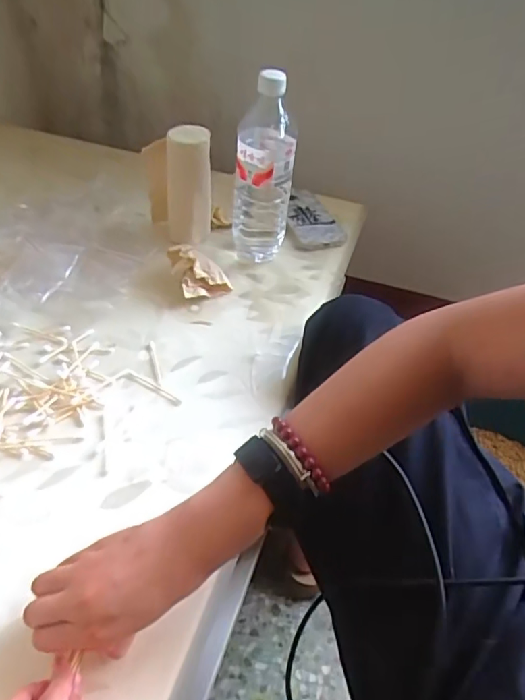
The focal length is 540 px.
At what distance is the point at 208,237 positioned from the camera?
71.7 centimetres

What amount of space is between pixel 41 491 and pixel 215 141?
67.7 cm

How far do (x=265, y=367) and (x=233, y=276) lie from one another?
0.153 metres

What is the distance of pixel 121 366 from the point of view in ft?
1.800

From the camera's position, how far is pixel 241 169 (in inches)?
23.82

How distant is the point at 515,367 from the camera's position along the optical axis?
30.9cm

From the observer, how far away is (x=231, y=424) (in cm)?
52.0

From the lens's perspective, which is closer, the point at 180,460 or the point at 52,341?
the point at 180,460

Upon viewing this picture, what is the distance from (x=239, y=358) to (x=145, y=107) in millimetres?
604

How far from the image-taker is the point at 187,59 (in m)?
0.822

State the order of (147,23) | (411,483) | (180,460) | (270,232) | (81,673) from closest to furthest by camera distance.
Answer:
(81,673)
(411,483)
(180,460)
(270,232)
(147,23)

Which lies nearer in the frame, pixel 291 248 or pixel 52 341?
pixel 52 341

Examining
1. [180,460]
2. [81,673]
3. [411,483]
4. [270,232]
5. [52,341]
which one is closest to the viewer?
[81,673]

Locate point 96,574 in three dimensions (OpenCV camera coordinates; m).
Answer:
(-0.105, 0.141, 0.337)

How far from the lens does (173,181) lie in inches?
25.77

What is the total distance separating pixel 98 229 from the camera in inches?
27.52

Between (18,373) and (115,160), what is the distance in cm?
38.7

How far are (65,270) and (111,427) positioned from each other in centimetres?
21.7

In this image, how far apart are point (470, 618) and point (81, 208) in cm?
65.4

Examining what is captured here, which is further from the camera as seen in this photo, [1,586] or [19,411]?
[19,411]

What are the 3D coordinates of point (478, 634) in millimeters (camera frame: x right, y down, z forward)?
(151, 199, 376)

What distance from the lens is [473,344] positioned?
0.327m

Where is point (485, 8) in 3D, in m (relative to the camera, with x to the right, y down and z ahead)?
(0.143, -0.219, 0.343)
